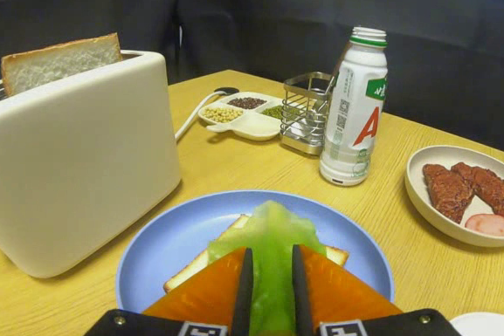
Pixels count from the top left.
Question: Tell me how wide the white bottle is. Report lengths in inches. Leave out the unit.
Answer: 2.3

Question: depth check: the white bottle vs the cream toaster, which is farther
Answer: white bottle

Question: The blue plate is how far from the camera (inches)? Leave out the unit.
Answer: 8.5

